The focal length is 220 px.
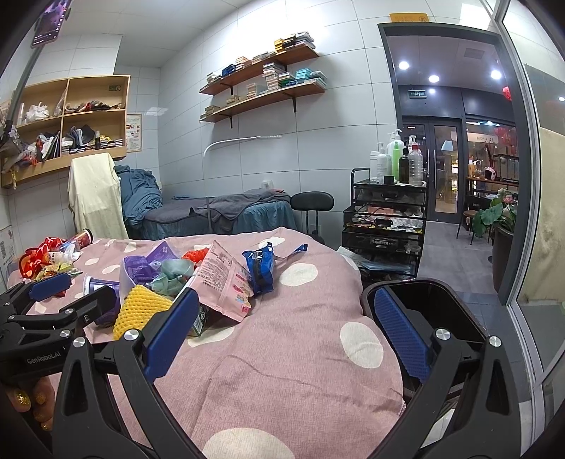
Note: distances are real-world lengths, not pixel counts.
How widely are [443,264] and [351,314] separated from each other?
7.698 feet

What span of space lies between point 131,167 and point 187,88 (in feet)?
4.388

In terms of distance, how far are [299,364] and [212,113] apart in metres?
2.026

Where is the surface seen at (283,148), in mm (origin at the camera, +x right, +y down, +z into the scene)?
(-26, -623, 1615)

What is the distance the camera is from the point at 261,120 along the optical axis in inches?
64.95

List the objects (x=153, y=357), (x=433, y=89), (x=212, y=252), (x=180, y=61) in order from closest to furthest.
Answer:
(x=153, y=357) → (x=212, y=252) → (x=180, y=61) → (x=433, y=89)

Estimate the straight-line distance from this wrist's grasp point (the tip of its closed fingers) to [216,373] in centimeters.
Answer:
12.5

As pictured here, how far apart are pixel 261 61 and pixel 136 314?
69.16 inches

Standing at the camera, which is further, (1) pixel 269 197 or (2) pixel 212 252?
(1) pixel 269 197

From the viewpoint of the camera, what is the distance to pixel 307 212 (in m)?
1.545

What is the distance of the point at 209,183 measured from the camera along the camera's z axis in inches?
85.68

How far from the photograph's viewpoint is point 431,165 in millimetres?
3455

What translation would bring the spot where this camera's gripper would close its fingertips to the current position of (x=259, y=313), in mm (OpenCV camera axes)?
(-39, 84, 160)

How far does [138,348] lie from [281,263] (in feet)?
1.218

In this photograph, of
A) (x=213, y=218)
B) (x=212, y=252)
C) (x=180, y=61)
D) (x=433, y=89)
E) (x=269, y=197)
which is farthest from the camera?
(x=433, y=89)

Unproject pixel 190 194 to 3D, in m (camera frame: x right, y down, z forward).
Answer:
(-1.160, -0.413, 2.425)

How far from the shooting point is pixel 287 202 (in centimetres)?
145.8

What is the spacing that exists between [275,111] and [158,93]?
2462 millimetres

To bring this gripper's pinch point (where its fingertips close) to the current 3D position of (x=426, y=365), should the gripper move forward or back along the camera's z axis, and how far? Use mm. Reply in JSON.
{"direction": "back", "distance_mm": 71}

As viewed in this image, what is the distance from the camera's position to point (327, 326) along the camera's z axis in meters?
0.237

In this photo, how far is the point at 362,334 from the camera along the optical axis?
0.774ft

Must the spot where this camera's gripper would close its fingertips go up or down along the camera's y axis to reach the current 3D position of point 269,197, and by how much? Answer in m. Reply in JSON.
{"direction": "up", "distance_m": 0.234}

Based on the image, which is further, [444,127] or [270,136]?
[444,127]

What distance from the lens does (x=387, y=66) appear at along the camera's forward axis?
1.018m

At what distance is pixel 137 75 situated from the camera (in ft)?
6.916

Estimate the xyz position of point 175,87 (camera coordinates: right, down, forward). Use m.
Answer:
(-1.496, -1.900, 2.205)

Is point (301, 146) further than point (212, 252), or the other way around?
point (301, 146)
